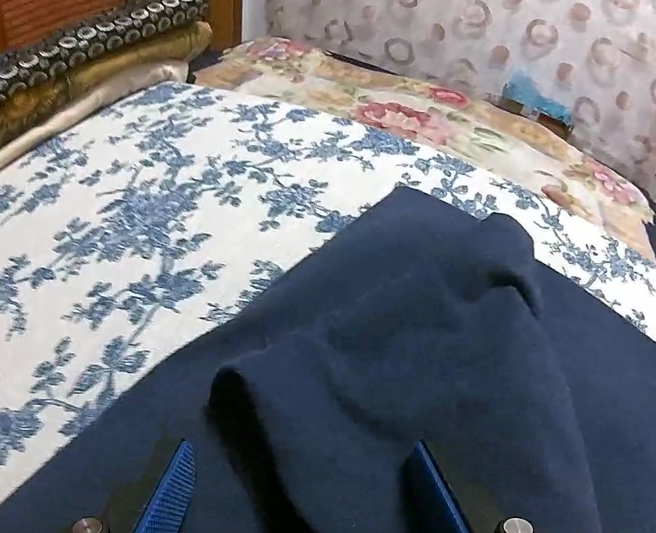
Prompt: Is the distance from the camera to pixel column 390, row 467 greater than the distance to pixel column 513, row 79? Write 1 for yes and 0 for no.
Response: 0

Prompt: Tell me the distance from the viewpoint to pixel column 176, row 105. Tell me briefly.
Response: Depth: 30.3 cm.

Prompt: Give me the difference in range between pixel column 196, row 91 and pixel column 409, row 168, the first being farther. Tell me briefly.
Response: Something like 5.3 cm.

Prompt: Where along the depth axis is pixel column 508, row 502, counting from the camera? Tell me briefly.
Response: That's 8.8 cm.

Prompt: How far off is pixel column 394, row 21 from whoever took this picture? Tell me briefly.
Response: Around 169.3 cm.

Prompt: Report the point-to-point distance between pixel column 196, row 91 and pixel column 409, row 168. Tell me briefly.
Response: Roughly 19.1 cm.

